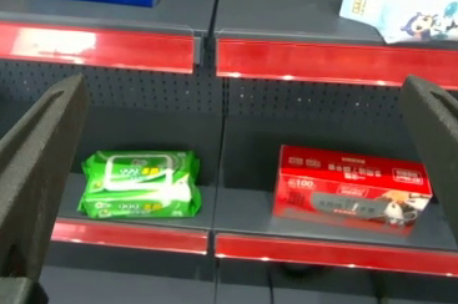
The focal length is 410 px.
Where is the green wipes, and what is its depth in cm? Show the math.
Location: (139, 185)
Endpoints: (85, 185), (195, 185)
Size in the image = 195 − 85 = 110 px
Actual size ≈ 17.9 cm
Depth = focal length × actual size ÷ size in the image = 410 × 17.9 ÷ 110 = 66.7 cm
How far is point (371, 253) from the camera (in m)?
0.67
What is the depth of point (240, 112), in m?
0.87
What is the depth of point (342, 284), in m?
0.96
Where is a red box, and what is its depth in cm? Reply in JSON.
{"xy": [353, 190], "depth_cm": 63.6}
